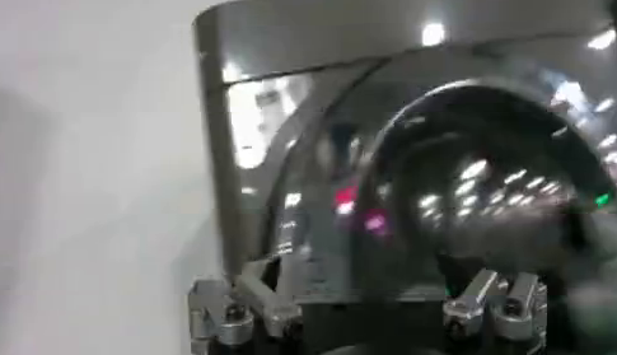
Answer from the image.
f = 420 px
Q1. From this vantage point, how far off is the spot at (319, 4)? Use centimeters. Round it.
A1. 60

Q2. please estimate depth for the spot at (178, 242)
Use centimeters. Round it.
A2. 121

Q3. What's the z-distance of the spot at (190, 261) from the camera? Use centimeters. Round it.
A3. 120

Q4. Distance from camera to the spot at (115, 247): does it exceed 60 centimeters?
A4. yep

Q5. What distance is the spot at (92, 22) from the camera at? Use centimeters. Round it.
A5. 137

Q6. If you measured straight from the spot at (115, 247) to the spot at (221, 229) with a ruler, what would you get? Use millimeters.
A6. 772

